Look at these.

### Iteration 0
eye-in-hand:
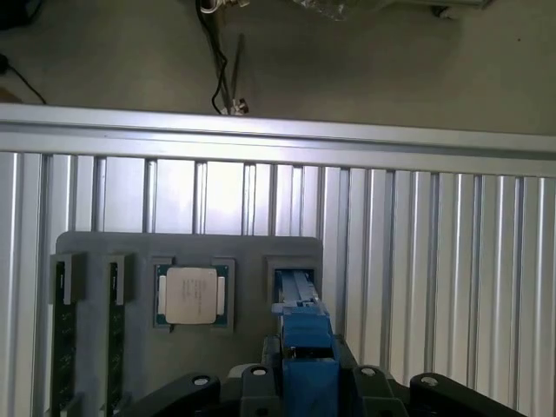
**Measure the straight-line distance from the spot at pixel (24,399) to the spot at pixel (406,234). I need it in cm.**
32.8 cm

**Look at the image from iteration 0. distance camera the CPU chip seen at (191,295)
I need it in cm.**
25.1 cm

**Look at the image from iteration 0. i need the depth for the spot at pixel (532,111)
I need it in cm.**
121.9 cm


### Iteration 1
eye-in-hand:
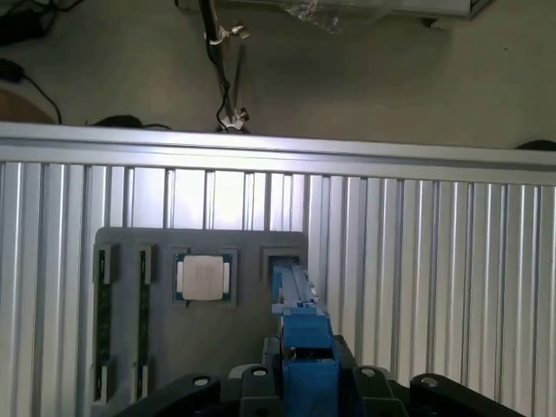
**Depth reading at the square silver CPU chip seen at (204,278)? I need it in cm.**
31.8 cm

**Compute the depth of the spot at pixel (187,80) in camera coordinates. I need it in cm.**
116.6 cm

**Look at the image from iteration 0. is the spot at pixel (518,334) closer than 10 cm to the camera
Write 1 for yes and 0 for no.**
0

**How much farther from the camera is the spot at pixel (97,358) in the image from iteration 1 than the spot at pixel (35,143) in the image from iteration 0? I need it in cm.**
4.7 cm

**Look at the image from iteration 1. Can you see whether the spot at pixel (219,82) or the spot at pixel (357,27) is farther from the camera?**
the spot at pixel (357,27)

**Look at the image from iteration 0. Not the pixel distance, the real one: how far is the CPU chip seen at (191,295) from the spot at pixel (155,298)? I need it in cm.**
2.8 cm

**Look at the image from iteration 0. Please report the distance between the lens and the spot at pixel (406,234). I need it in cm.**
29.0 cm

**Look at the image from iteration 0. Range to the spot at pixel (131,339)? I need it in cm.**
26.0 cm

